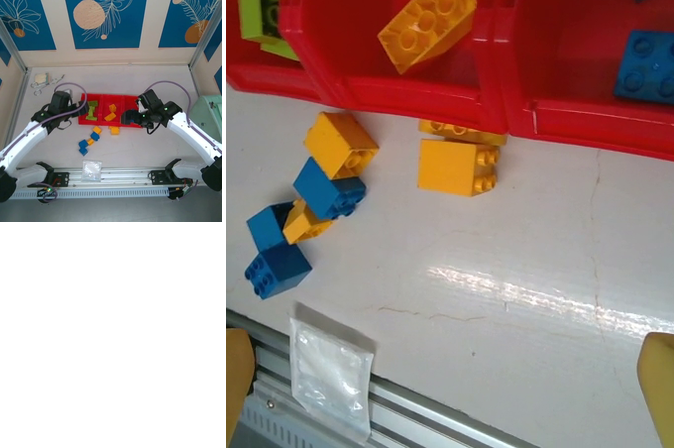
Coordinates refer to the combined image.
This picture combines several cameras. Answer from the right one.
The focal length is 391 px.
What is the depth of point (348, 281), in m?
0.337
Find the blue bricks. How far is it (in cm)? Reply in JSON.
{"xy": [660, 64], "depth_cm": 18.7}
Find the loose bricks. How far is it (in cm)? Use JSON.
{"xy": [328, 187], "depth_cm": 28.7}
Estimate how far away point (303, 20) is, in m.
0.212
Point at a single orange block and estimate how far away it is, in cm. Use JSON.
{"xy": [457, 167], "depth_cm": 23.5}
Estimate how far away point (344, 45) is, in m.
0.239
